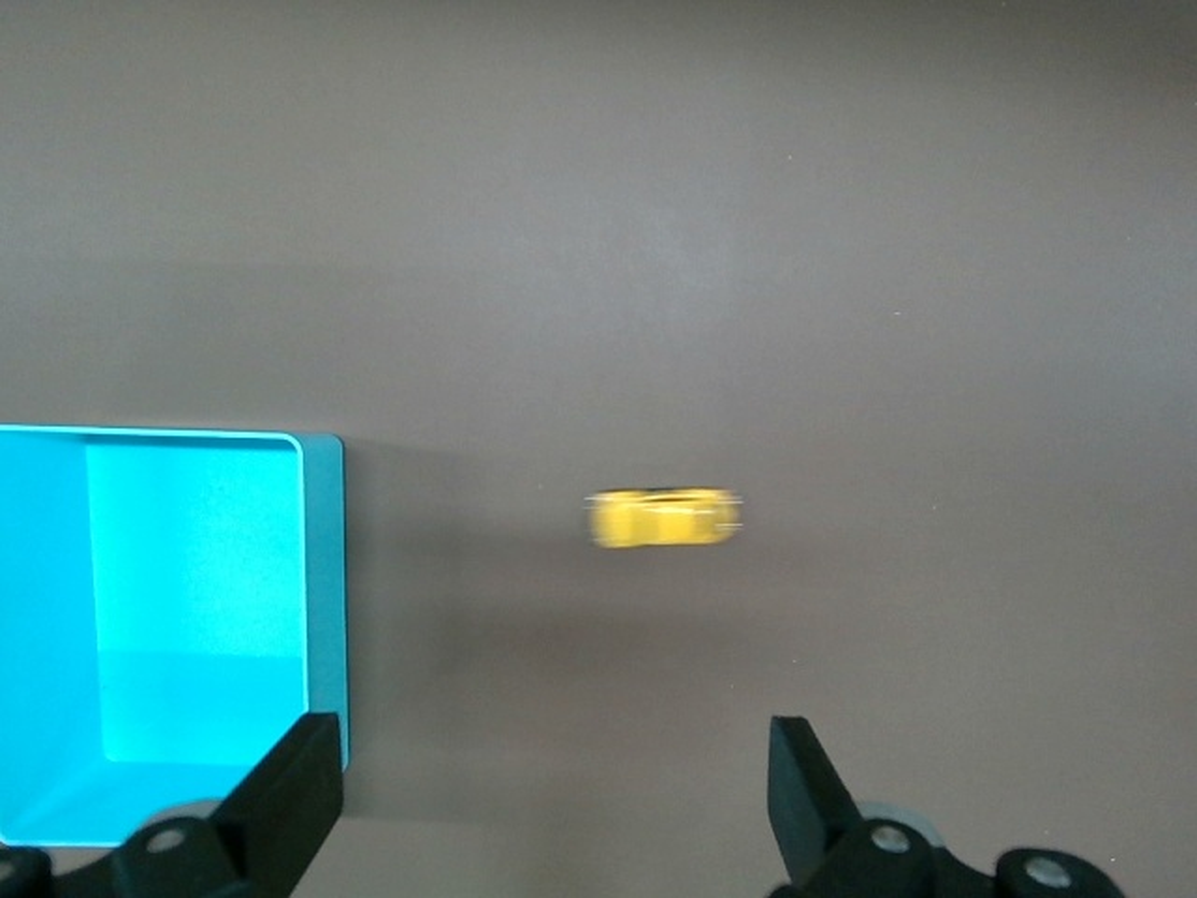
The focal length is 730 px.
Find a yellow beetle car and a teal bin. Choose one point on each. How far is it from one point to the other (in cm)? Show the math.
Yellow beetle car: at (696, 515), depth ≈ 60.4 cm
Teal bin: at (173, 560), depth ≈ 63.0 cm
Difference across the image ≈ 45.6 cm
Depth difference = 63.0 - 60.4 = 2.6 cm
Total distance = sqrt(difference across the image^2 + depth difference^2) = sqrt(45.6^2 + 2.6^2) = 45.7 cm
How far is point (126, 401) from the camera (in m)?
0.615
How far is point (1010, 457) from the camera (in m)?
0.607
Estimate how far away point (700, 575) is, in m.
0.623
